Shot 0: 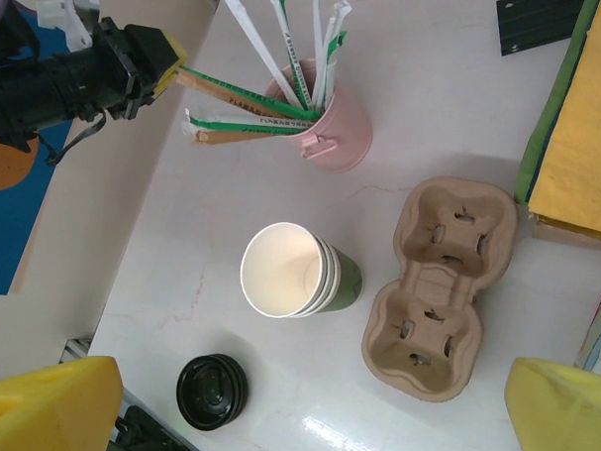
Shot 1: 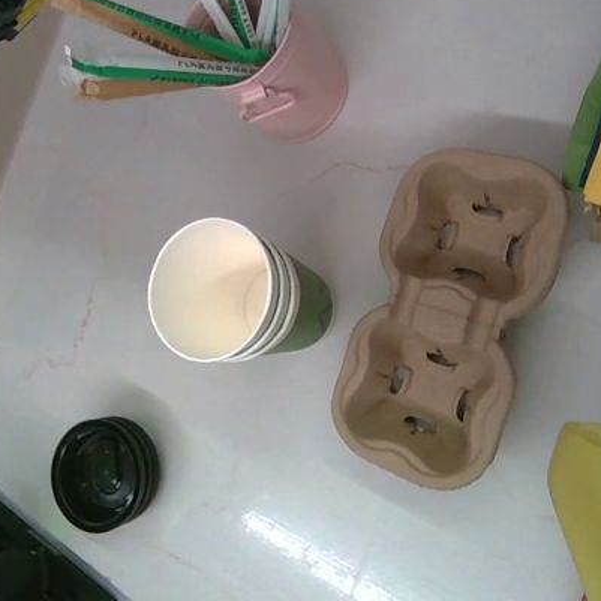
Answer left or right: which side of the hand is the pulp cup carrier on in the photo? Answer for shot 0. right
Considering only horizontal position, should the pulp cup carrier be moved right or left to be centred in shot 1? left
